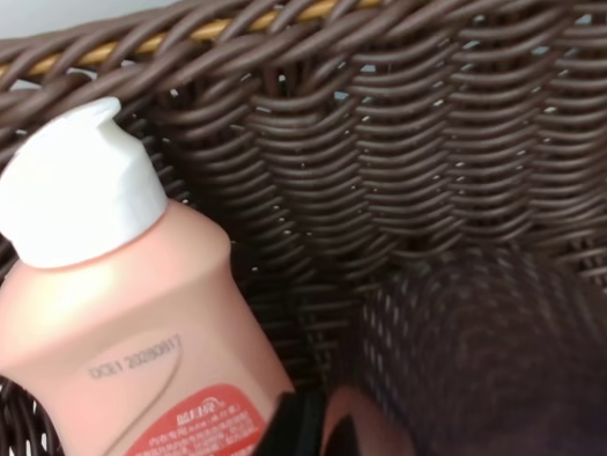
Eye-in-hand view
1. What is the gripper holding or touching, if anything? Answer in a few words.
Can't tell for sure
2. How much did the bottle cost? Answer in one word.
Unknown
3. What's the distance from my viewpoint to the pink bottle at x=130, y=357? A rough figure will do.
5in
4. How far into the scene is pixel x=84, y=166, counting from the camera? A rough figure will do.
5in
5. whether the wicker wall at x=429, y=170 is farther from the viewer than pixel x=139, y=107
yes
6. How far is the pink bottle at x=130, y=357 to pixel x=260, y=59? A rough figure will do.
2in
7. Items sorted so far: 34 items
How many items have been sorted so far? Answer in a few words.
34 items
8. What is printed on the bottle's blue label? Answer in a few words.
The label is red, not blue
